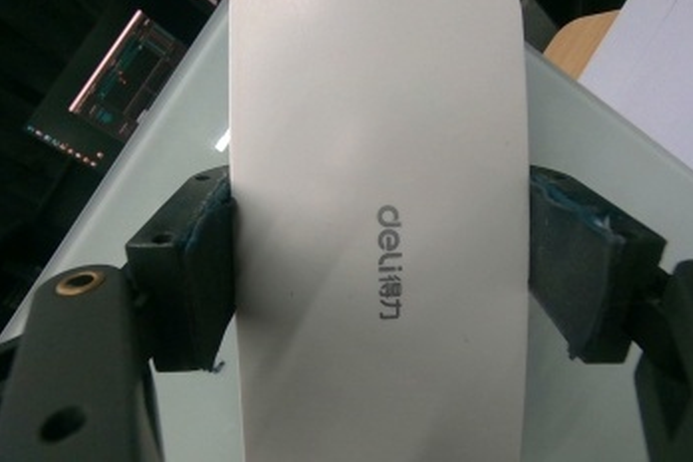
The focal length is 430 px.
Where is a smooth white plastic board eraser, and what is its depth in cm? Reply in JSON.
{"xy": [379, 106], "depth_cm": 9.4}
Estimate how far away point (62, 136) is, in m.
1.148
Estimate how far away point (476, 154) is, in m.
0.095
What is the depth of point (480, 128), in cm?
9.4
